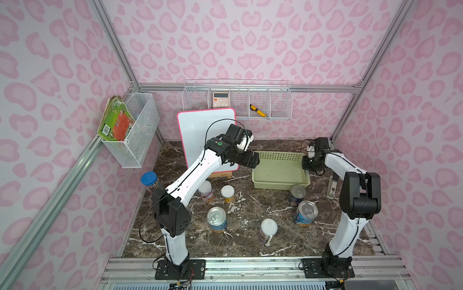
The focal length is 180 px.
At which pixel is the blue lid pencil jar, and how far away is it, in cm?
(149, 179), 80.1 cm
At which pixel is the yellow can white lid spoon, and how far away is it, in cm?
(268, 226), 73.3 cm
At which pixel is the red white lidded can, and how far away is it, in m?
(206, 191), 0.863 m
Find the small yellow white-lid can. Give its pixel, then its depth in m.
(228, 192), 0.907 m
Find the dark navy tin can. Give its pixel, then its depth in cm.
(297, 192), 86.2 cm
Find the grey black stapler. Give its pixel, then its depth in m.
(332, 188), 0.947 m
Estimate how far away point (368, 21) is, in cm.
76.6
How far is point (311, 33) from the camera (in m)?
0.802
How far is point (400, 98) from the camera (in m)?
0.768
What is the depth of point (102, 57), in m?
0.747
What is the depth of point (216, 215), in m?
0.790
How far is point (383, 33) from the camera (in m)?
0.797
